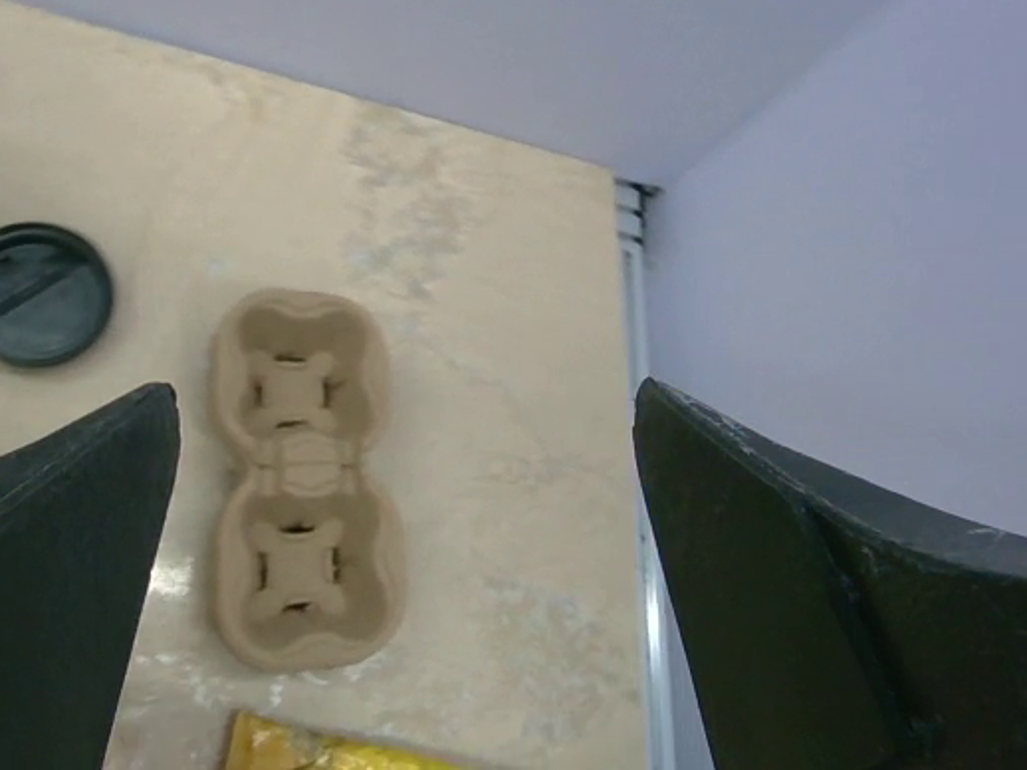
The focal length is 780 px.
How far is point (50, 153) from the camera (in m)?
0.542
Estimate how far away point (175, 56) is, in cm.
60.6
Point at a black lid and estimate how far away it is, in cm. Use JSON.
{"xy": [32, 288], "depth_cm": 48.8}
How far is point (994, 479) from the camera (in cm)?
40.3
